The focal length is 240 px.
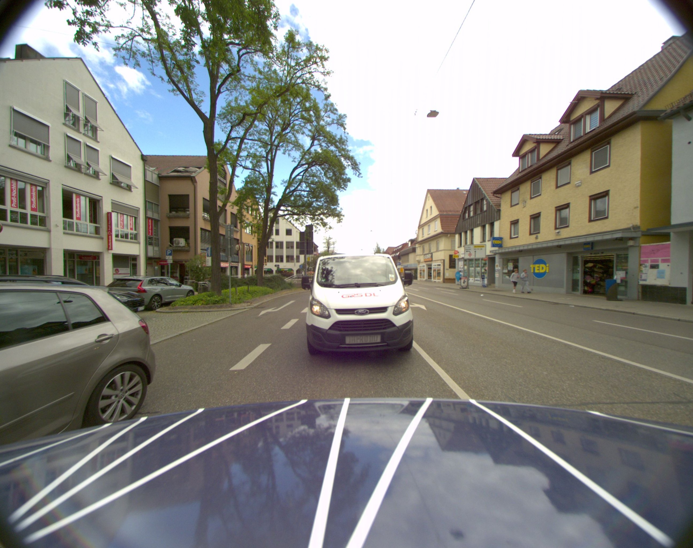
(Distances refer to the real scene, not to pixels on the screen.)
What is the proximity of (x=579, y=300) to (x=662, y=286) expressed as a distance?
2.84m

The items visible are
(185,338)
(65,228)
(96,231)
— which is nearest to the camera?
(185,338)

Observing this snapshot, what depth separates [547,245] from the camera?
15.7 metres

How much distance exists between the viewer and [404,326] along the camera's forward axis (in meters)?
3.95

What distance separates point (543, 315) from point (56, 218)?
26156 mm

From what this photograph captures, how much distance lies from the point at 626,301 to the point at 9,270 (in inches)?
1348

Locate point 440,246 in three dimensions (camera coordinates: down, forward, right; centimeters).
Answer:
(-447, 3614, 1373)

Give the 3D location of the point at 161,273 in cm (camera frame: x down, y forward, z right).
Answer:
(-39, 2674, -2045)

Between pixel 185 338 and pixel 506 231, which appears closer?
pixel 185 338

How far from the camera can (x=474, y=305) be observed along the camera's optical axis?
11.4 m

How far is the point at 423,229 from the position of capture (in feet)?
145

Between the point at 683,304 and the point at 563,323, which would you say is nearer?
the point at 563,323

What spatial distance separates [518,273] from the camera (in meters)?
16.6

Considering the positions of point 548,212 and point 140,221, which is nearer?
point 548,212

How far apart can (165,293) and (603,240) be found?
22417mm

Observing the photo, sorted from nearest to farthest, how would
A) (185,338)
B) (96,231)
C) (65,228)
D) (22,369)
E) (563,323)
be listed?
(22,369) → (185,338) → (563,323) → (65,228) → (96,231)

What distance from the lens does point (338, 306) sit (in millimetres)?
3989

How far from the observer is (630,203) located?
1185cm

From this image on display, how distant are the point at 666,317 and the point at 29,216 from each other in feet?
97.6

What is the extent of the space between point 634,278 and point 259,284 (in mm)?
21444

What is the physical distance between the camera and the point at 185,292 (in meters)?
14.3

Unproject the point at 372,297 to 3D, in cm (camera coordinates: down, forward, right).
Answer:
(35, 418, 42)

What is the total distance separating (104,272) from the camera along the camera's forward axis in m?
17.9
